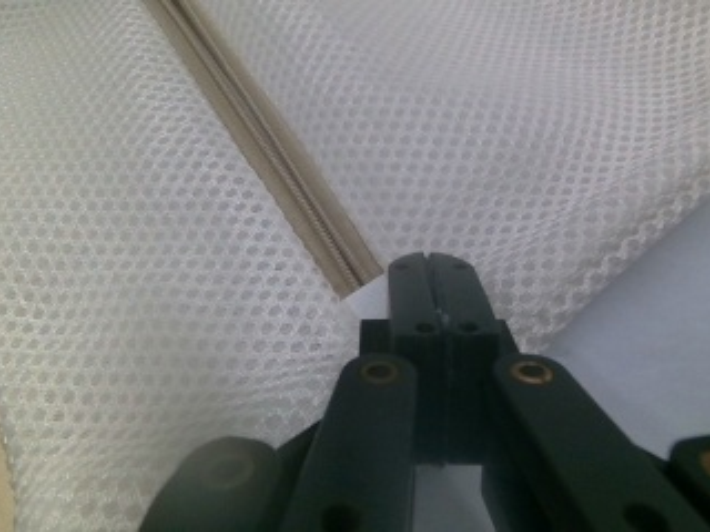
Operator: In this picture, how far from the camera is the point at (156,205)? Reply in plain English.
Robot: The estimated depth of the point at (156,205) from the camera is 0.108 m.
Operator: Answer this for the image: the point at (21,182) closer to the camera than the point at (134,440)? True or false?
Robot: false
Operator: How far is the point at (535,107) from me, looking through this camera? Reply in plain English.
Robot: In camera coordinates, the point at (535,107) has a depth of 0.120 m.
